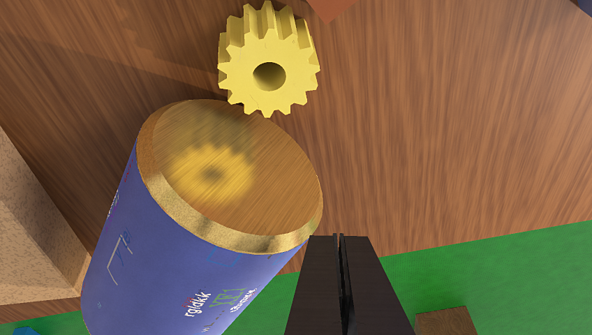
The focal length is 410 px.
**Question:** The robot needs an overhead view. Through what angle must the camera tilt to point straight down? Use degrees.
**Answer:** 45°

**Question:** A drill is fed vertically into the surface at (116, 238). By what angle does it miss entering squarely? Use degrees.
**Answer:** 64°

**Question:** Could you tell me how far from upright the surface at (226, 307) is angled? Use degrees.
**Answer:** 71°

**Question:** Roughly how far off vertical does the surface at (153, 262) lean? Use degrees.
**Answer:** 54°

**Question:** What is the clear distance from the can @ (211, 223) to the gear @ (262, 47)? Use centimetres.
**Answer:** 1cm

